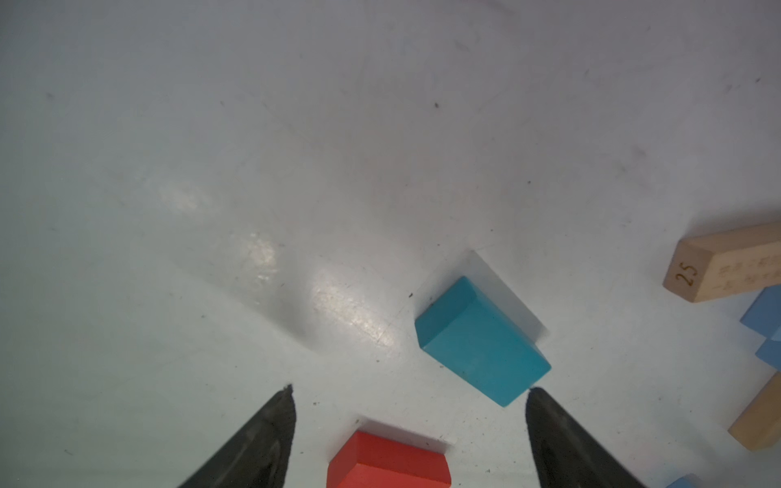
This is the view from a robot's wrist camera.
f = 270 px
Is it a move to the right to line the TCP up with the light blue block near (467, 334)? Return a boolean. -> true
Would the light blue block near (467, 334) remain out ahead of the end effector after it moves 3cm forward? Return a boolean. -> false
